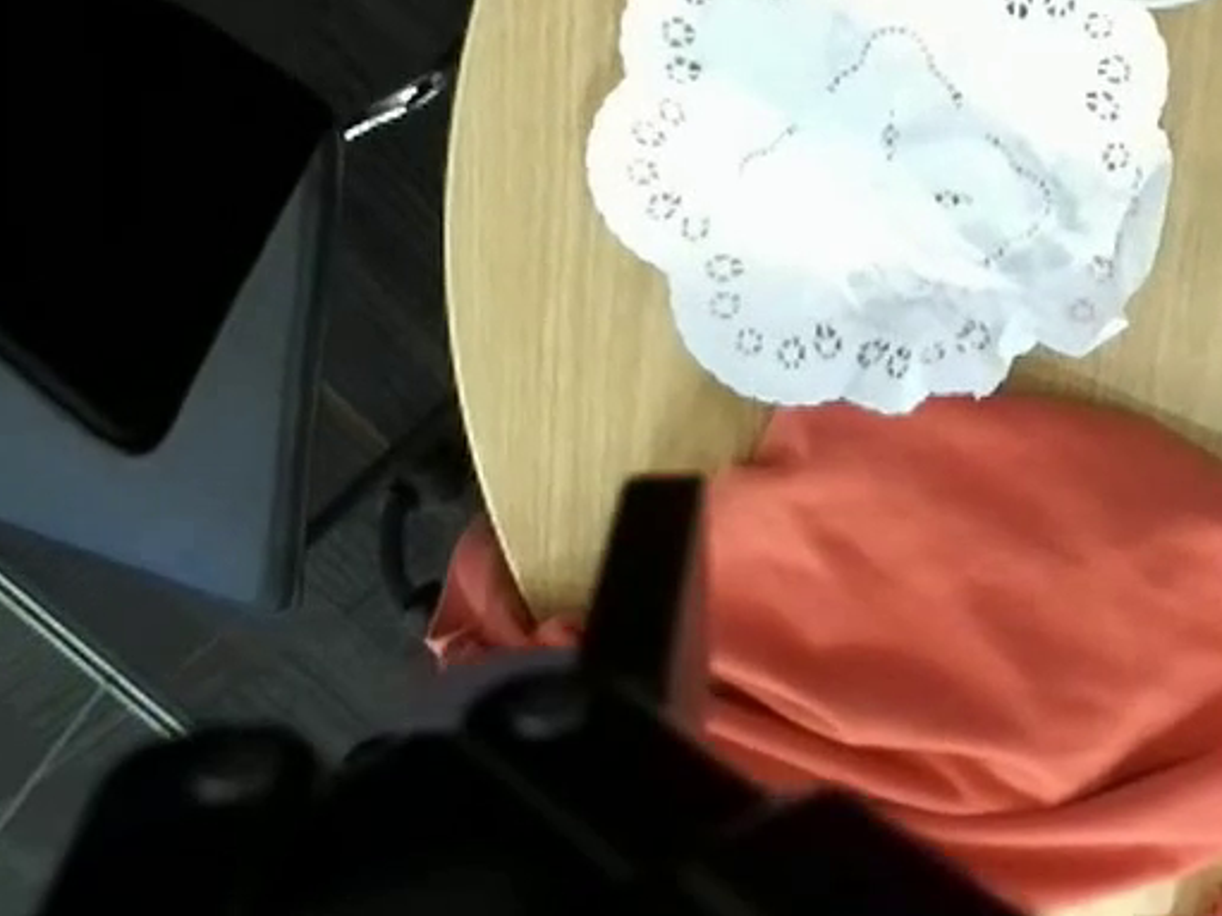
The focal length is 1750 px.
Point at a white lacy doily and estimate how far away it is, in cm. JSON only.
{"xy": [878, 151], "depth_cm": 66.9}
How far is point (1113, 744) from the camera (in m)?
0.729
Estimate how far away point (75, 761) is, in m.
1.984
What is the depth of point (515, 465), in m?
0.777
